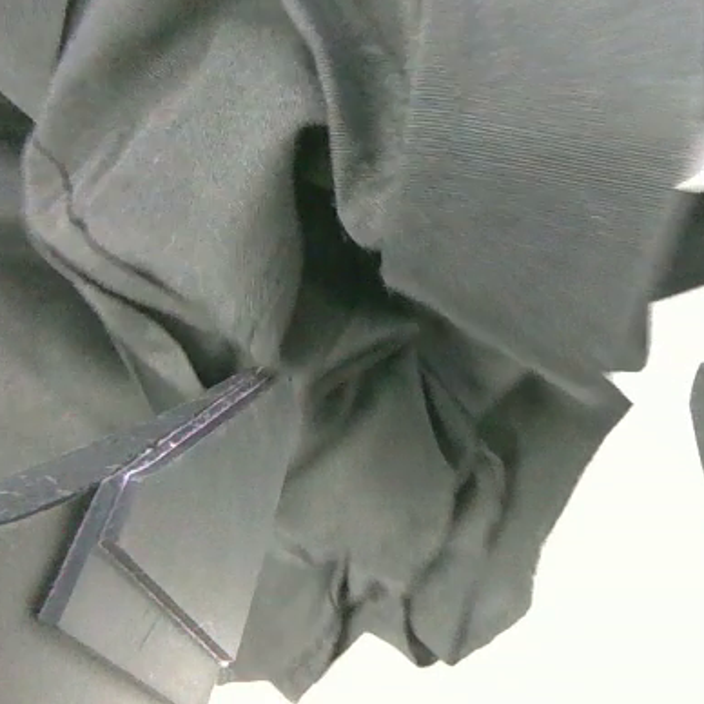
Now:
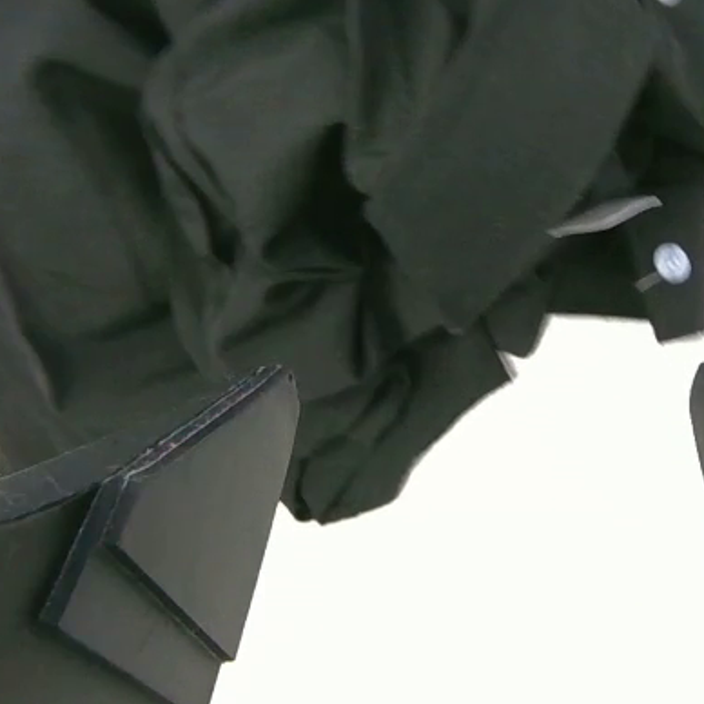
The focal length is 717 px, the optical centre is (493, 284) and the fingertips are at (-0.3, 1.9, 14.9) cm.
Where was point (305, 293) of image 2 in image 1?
[353, 396]
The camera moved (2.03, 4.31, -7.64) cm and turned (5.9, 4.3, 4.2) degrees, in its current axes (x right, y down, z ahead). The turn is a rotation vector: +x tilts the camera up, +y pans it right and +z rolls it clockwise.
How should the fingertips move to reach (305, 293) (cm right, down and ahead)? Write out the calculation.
In image 1: (353, 396)
Lens distortion: small
Corrected for the turn = (353, 396) rotated by (-5.9, -4.3, -4.2) degrees = (304, 488)
Parallax in y = 488 - 293 = 195 px
Pixels from centre = 488 - 284 = 204 px
Depth = (focal length * move down - pixels from centre * move ahead) / parallax = (717 * 4.31 - 204 * (-7.64)) / 195 = (3090.27 - (-1558.56)) / 195 = 4648.83 / 195 = 23.8 cm
Right of the camera = (x - centre x) * depth / focal length = (305 - 493) * 23.8 / 717 = -6.2 cm
Down from the camera = (y - centre y) * depth / focal length = (293 - 284) * 23.8 / 717 = 0.3 cm
Offset = (right, down, depth) - fingertips = (-6.2, 0.3, 23.8) - (-0.3, 1.9, 14.9) = (-5.9, -1.6, 8.9) cm
Between the fingers? no
